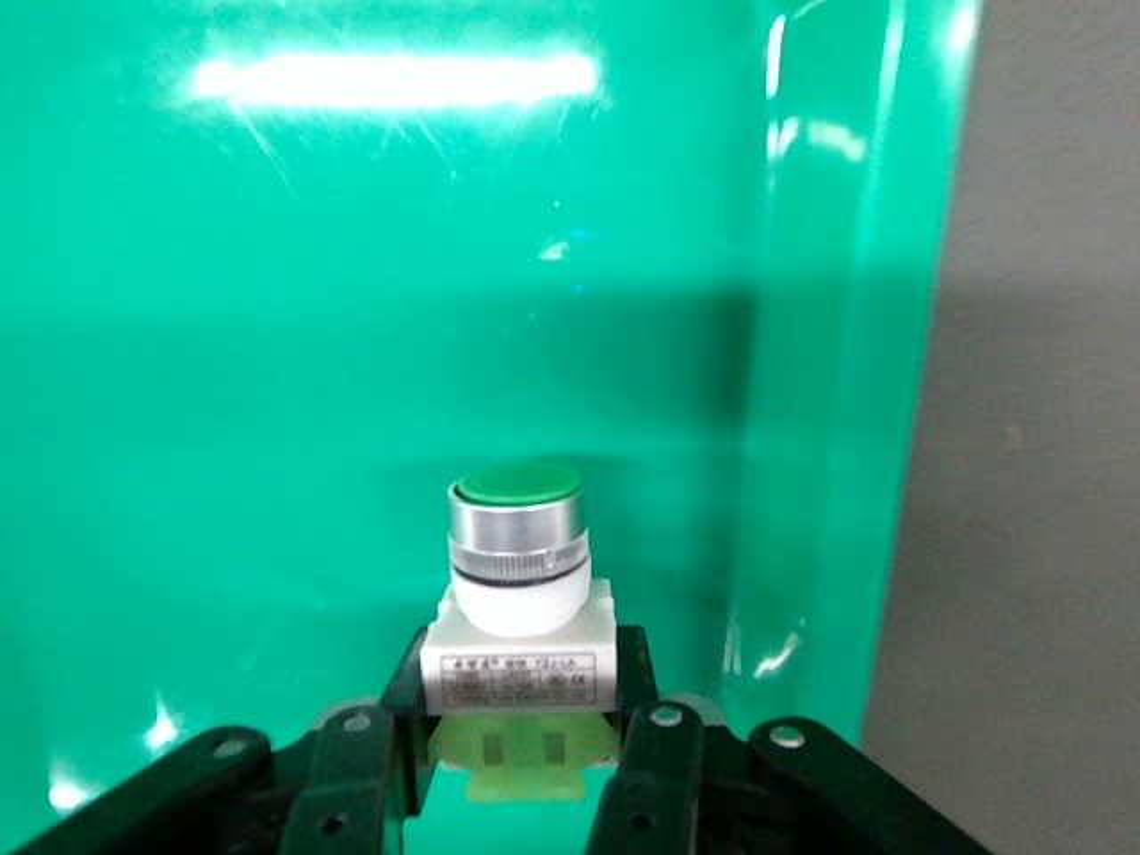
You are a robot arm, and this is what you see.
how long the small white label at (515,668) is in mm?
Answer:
30mm
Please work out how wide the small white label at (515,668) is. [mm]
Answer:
10mm
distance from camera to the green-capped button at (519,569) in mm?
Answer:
131mm
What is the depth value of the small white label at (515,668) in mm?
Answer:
132mm
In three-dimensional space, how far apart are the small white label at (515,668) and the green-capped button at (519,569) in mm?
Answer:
19mm
